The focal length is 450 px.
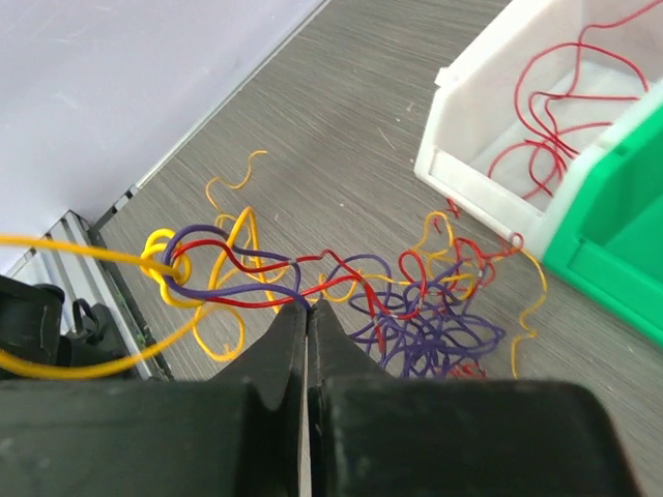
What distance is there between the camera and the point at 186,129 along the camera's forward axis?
592 mm

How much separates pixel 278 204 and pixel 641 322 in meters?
0.311

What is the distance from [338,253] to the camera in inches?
15.20

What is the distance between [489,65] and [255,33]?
0.443 meters

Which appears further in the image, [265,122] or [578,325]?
[265,122]

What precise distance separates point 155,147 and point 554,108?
0.523m

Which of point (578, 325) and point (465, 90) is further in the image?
point (465, 90)

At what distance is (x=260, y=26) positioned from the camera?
2.144 feet

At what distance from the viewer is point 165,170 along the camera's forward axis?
1.858 ft

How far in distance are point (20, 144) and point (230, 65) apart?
0.984ft

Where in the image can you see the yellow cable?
(5, 240)

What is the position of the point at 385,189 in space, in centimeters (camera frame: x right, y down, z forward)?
(4.7, -5.1, 39.7)

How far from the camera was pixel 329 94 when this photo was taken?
0.497 metres

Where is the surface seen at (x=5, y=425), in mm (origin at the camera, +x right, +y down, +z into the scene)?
(-23, 13, 31)

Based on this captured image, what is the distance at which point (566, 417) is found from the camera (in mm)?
33

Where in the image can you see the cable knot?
(410, 307)

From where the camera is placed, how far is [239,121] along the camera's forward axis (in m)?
0.546

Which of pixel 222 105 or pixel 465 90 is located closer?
pixel 465 90

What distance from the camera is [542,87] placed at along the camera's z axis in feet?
1.175
